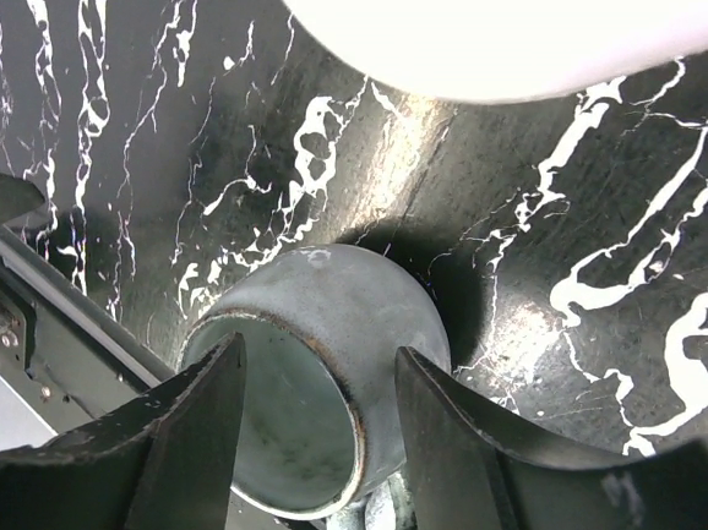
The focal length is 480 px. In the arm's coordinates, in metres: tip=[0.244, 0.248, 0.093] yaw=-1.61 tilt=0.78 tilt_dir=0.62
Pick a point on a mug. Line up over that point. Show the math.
Mug: pixel (341, 311)
Going straight down, the gripper lands at: (315, 354)
Offset right in the picture ≈ 0.003 m
Offset up in the picture ≈ 0.011 m
Picture right, in the arm's axes = (cos(yaw), sin(yaw)) = (cos(-1.61), sin(-1.61)) = (-0.039, -0.999)
Picture up, in the arm's axes = (-sin(yaw), cos(yaw)) = (0.999, -0.039)
Move = offset right × picture right + offset up × picture up = 0.003 × (-0.039, -0.999) + 0.011 × (0.999, -0.039) = (0.011, -0.003) m
Goal = tip + move = (0.244, 0.248) + (0.011, -0.003) = (0.255, 0.245) m
Length of the move = √(0.011² + (-0.003)²) = 0.011 m
Already lined up (within 0.02 m)? 0.011 < 0.02, so yes
